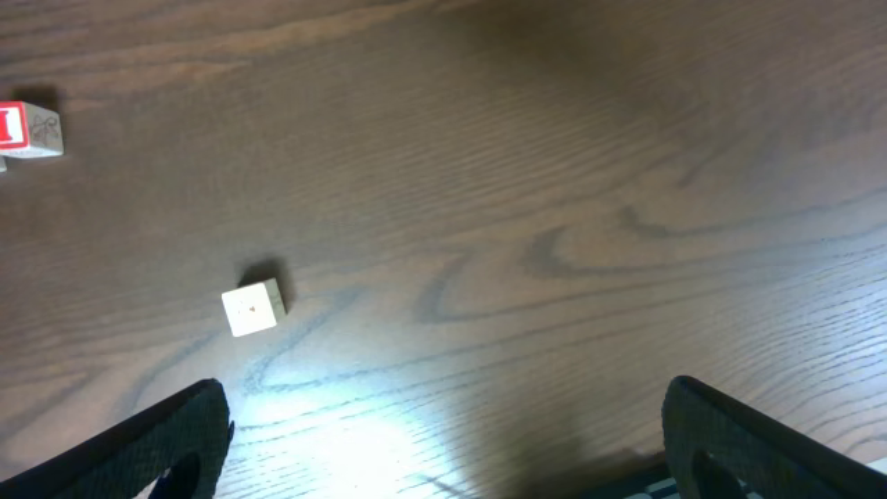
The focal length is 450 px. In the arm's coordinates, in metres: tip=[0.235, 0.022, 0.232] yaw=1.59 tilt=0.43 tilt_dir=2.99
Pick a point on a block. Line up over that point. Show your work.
Block: at (254, 302)
Where the gripper would land: (416, 291)
Error right in the picture ≈ -0.109 m
Error up in the picture ≈ -0.005 m
Picture right, in the arm's axes = (cos(yaw), sin(yaw)) = (cos(1.59), sin(1.59)) = (-0.019, 1.000)
Picture up, in the arm's axes = (-sin(yaw), cos(yaw)) = (-1.000, -0.019)
Move = error right × picture right + error up × picture up = -0.109 × (-0.019, 1.000) + (-0.005) × (-1.000, -0.019) = (0.007, -0.109) m
New position = tip + move = (0.235, 0.022) + (0.007, -0.109) = (0.242, -0.087) m
Distance to move = √(0.007² + (-0.109)²) = 0.109 m
Lined up already (within 0.02 m)? 0.109 ≥ 0.02, so no
